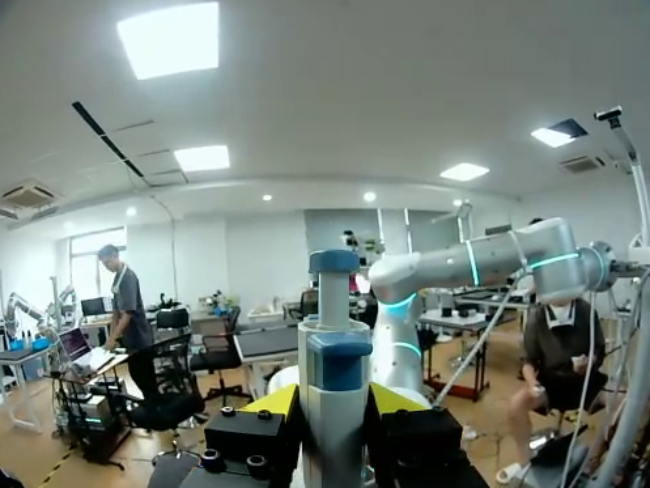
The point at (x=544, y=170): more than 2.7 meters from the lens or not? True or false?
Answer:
true
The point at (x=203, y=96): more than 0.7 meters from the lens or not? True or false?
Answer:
true
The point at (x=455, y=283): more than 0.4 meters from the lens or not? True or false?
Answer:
true
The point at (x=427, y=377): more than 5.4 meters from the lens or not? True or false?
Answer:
false
